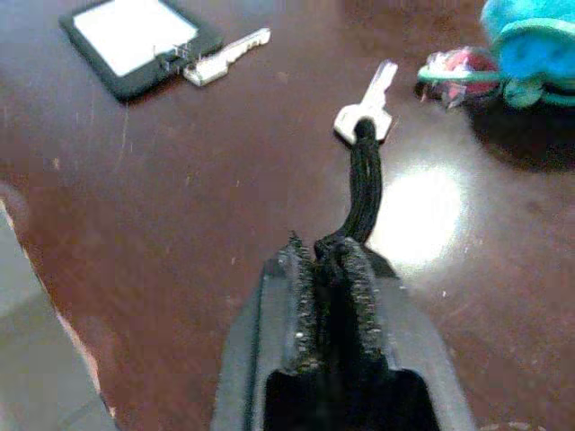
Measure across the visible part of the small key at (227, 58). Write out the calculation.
Real size ≈ 4.8 cm
Opposite edges: (188, 79), (269, 38)
Size in the image = √((269 − 188)² + (79 − 38)²) = 91 px
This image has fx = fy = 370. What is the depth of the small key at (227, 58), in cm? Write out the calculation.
Depth = focal length × real size / size in the image = 370 × 4.8 / 91 = 19.5 cm
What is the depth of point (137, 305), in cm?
12.0
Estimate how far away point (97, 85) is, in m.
0.188
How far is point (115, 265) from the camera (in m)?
0.130
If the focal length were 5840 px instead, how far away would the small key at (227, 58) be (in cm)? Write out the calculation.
Depth = focal length × real size / size in the image = 5840 × 4.8 / 91 = 308.0 cm
